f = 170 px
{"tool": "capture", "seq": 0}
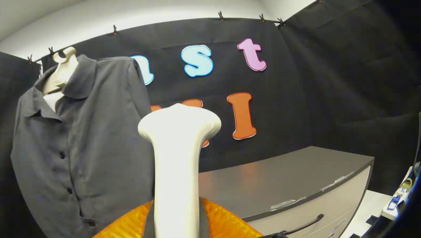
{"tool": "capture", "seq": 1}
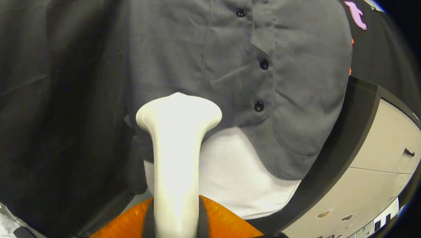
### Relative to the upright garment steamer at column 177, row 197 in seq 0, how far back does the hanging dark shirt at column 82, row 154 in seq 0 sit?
~18.6 cm

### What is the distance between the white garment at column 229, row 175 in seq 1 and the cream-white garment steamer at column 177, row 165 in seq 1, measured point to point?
~23.1 cm

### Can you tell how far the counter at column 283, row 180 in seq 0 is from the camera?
~38.2 cm

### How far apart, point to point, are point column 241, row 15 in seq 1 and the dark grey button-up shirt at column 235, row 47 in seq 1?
~7.2 cm

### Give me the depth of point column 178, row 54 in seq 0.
~110.1 cm

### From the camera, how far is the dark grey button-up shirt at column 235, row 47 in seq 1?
~25.7 cm

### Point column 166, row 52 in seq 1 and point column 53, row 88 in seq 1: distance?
~57.8 cm

